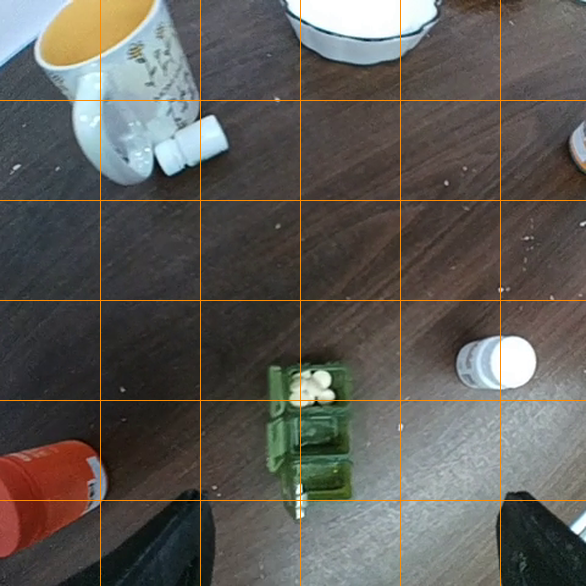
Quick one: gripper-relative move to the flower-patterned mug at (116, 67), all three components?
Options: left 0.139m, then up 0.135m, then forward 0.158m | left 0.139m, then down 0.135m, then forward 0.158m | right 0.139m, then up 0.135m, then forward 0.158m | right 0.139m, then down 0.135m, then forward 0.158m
left 0.139m, then up 0.135m, then forward 0.158m

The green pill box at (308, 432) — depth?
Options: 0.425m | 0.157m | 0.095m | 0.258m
0.258m

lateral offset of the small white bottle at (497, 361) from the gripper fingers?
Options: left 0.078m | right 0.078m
right 0.078m

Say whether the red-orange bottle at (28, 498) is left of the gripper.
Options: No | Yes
Yes

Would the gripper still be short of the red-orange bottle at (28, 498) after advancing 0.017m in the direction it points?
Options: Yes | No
Yes

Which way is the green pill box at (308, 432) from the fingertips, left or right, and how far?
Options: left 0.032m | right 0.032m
left 0.032m

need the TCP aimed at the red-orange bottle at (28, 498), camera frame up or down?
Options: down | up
down

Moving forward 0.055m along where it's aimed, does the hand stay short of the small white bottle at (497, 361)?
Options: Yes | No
Yes

